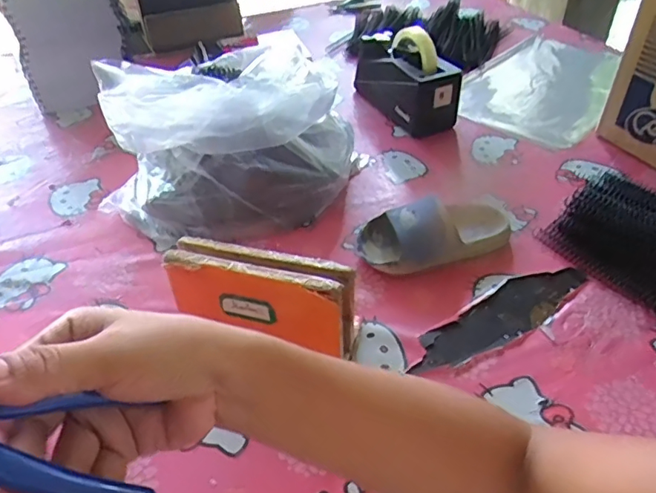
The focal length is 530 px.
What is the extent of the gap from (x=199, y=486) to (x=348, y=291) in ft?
0.628

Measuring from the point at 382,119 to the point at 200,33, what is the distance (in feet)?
1.591

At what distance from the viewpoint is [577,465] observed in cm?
28.3

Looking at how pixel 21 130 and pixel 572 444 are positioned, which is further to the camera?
pixel 21 130

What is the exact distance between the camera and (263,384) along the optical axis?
27.1cm

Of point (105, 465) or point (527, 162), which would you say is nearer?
point (105, 465)

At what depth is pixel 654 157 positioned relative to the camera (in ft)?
2.343

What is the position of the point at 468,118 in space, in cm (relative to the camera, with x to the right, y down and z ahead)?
(22.7, -20.6, 85.3)

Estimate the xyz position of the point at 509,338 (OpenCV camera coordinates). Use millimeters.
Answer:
(176, 89, 513)

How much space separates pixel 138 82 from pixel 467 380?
17.35 inches

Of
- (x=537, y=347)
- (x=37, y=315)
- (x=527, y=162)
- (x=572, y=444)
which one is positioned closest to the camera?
(x=572, y=444)

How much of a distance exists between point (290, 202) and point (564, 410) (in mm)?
357

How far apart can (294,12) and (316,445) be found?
4.221 ft

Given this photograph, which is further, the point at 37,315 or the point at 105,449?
the point at 37,315

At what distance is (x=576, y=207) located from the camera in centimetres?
61.2

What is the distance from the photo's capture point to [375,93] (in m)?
0.862

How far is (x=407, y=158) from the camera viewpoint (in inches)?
29.98

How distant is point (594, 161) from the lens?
73.9 centimetres

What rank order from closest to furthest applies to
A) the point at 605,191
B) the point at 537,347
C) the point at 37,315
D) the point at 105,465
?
the point at 105,465, the point at 537,347, the point at 37,315, the point at 605,191

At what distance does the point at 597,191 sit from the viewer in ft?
2.070

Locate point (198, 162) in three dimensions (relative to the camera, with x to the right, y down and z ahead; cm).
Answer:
(-14.2, -9.2, 58.2)

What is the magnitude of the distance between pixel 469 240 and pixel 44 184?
1.891 feet

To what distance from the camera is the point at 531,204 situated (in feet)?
2.237
